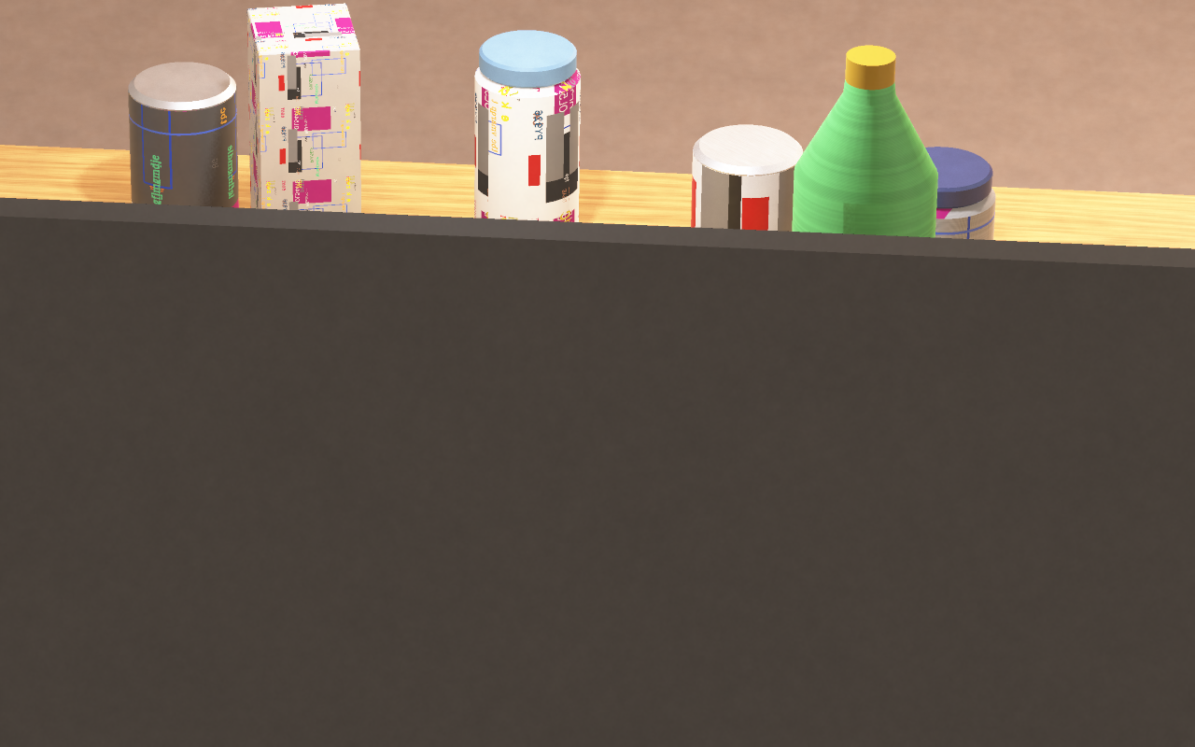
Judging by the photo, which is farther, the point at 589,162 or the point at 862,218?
the point at 589,162

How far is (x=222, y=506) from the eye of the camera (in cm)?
259.1

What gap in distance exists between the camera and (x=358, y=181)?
3.558 m

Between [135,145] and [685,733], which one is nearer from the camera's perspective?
[685,733]

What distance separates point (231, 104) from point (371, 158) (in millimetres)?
1848

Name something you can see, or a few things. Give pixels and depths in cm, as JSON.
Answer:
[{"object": "jar", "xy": [527, 128], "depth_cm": 361.0}, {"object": "box", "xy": [304, 108], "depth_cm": 352.7}]

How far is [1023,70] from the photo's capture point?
224.49 inches

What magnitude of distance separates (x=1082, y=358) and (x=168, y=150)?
48.65 inches

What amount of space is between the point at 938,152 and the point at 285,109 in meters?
0.432

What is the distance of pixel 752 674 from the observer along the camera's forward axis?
8.577 ft

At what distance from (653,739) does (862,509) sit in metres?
0.167

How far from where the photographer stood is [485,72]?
3612 millimetres

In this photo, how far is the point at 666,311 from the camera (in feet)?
8.281

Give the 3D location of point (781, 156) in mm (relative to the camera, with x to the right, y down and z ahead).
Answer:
(123, -145, 3555)

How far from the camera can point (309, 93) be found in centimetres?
352.2

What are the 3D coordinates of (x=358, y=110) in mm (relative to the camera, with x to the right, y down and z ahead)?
(-158, -174, 3534)

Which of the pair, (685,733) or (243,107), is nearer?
(685,733)

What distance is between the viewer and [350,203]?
356.5 cm
